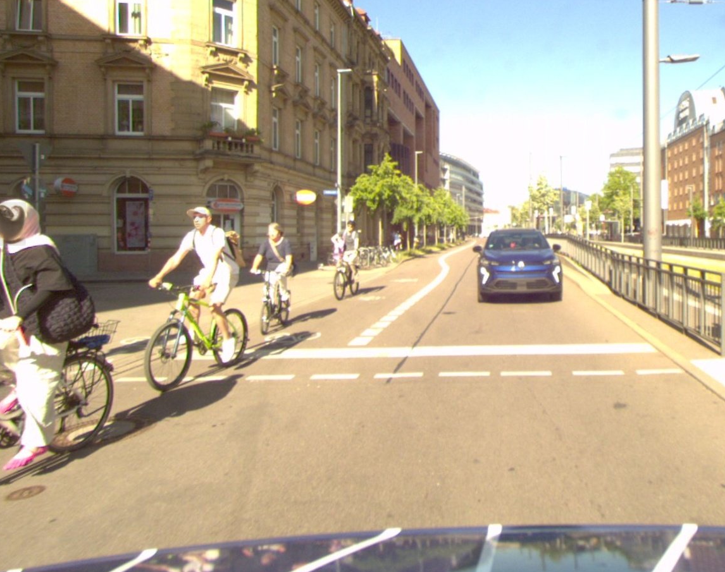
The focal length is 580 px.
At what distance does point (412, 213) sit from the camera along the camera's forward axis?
42.6 meters

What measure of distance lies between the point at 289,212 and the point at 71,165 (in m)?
8.75

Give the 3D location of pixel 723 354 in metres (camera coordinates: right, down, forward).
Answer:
(4.02, 0.81, 5.80)

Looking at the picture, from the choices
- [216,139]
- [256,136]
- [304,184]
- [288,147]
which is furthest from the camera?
[304,184]

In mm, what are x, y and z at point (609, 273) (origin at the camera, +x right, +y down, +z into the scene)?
(6062, -237, 13197)

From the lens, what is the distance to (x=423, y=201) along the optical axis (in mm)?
43399

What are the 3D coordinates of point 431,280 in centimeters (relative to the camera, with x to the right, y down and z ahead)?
(240, -14, 1918)

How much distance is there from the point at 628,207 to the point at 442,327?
57.2 metres

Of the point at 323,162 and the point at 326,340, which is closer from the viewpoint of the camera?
the point at 326,340

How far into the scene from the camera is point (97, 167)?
80.9 feet

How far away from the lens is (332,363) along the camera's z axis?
7.81m

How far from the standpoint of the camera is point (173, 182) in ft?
80.4

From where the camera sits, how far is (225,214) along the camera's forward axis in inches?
1010

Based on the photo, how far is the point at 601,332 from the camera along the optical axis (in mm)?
8489

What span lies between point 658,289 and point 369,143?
35987 mm

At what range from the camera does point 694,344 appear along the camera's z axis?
712cm

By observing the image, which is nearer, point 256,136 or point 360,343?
point 360,343

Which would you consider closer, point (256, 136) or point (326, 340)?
point (326, 340)

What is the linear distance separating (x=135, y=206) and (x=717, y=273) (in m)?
22.6

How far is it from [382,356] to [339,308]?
17.4 feet

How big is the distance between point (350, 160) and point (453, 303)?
90.9 ft

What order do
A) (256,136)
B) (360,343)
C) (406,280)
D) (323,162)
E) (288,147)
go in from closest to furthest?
(360,343), (406,280), (256,136), (288,147), (323,162)

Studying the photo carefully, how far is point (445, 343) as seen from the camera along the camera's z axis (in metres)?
8.58
